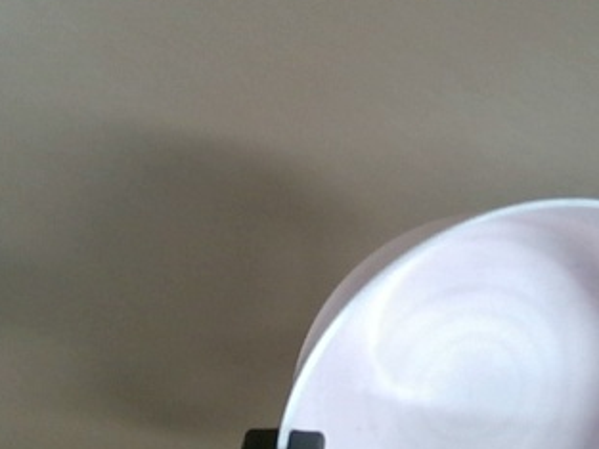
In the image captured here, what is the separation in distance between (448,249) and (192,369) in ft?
0.487

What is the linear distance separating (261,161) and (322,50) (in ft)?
0.162

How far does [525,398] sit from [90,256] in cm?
17.3

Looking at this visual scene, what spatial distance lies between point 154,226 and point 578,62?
18.5cm

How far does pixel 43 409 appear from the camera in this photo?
29.9cm

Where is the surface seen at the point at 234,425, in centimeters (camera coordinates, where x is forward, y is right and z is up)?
(30.7, -2.7, -8.3)

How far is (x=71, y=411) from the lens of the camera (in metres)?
0.300

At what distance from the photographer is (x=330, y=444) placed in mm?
191

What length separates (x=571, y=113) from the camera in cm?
30.3

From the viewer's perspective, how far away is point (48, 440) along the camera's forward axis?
0.301 metres

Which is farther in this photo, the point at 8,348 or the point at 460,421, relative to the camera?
the point at 8,348

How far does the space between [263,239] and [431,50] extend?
0.331 feet

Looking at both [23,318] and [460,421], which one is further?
[23,318]

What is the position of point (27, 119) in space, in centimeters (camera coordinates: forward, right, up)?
(28.3, -10.2, 4.0)

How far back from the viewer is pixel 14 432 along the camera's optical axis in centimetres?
29.9

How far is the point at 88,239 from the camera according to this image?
29.2 cm

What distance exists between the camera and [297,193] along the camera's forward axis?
11.66 inches

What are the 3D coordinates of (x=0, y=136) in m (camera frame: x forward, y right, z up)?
(0.283, -0.112, 0.033)

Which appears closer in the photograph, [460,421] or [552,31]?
[460,421]

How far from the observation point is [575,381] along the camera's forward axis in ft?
0.654

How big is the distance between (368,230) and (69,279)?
119mm
